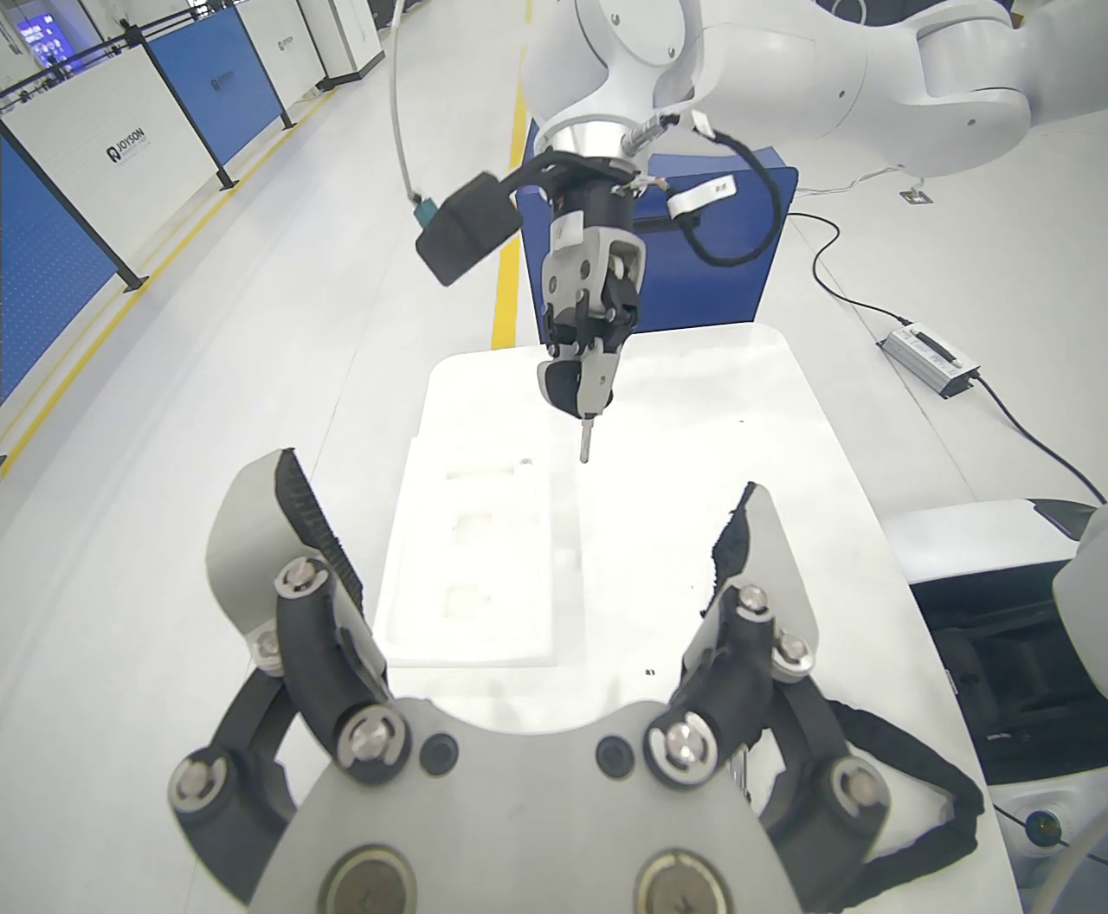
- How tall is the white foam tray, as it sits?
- It stands 0.040 m high.
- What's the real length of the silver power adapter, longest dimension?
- Somewhere around 0.283 m.
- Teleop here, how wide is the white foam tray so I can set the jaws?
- Something like 0.197 m.
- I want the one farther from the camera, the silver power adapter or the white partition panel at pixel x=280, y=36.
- The white partition panel, I'd say.
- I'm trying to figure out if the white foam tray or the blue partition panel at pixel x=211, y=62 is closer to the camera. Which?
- That would be the white foam tray.
